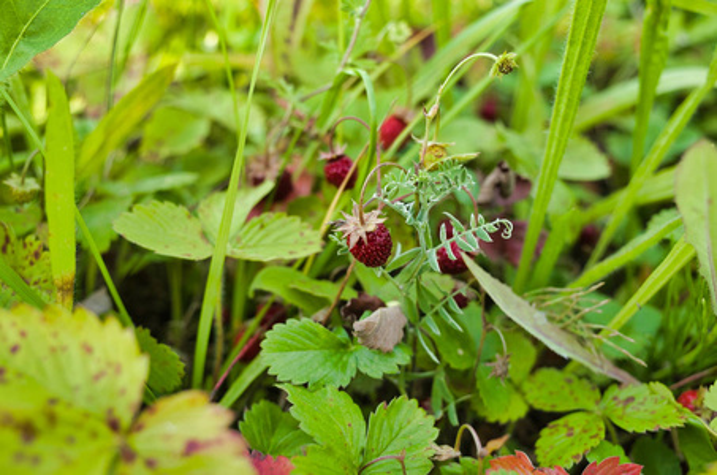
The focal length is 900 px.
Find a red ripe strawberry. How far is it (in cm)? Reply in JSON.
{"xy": [367, 238], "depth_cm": 27.7}
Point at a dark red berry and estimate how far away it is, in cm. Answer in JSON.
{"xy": [372, 247], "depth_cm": 27.6}
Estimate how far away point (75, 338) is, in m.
0.23
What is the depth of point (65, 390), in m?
0.23
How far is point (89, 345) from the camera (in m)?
0.23
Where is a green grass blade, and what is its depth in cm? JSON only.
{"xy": [60, 192], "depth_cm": 28.4}
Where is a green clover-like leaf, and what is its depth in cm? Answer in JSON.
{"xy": [323, 355], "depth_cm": 29.7}
